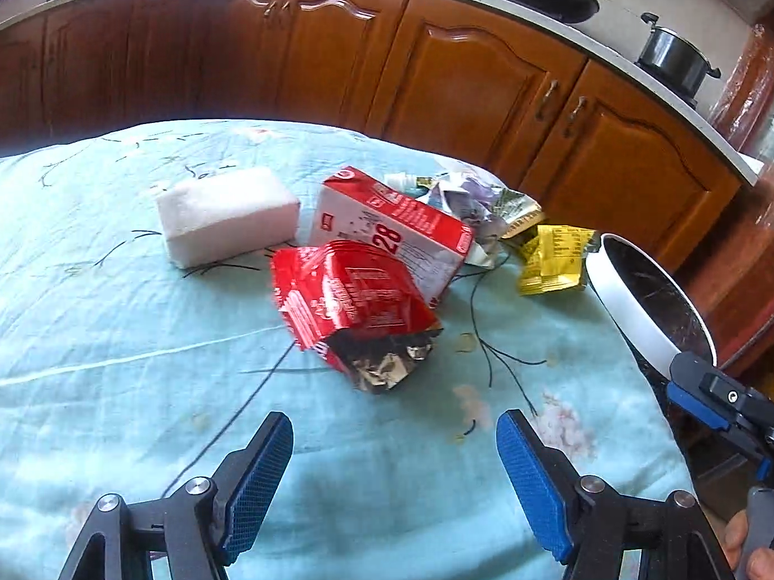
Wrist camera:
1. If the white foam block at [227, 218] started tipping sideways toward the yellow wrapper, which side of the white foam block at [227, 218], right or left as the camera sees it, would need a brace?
right
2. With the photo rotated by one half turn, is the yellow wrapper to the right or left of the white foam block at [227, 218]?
left
